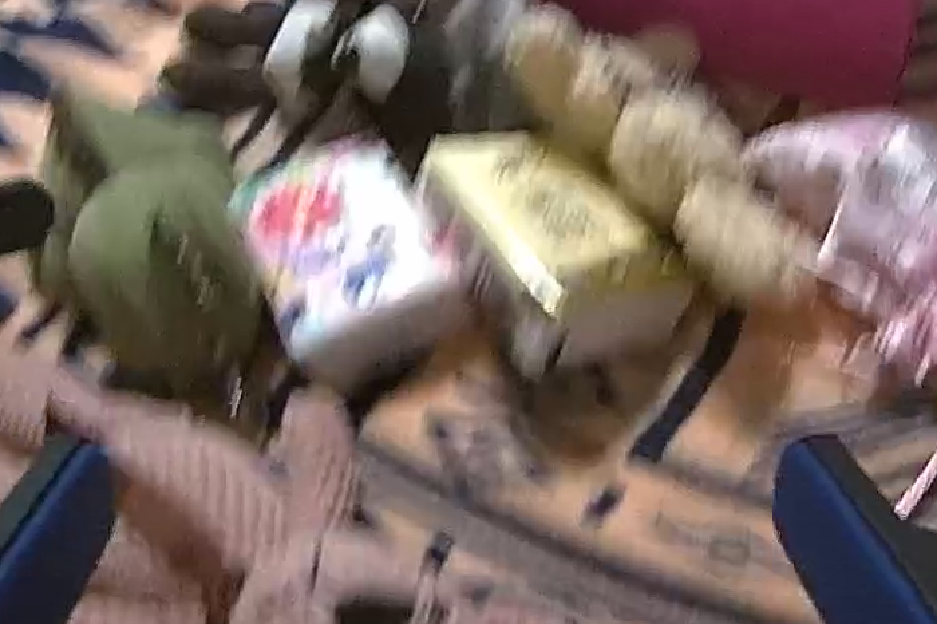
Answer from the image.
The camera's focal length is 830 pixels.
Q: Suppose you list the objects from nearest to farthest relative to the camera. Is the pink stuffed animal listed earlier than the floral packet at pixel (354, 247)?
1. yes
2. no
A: 1
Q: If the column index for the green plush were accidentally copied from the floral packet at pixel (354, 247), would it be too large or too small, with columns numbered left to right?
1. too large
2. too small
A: 1
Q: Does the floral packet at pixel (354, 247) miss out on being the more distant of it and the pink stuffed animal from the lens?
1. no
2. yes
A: 1
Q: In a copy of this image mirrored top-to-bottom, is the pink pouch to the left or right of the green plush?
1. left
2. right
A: 2
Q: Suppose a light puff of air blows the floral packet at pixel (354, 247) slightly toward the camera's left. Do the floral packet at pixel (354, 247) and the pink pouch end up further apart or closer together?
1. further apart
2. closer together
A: 1
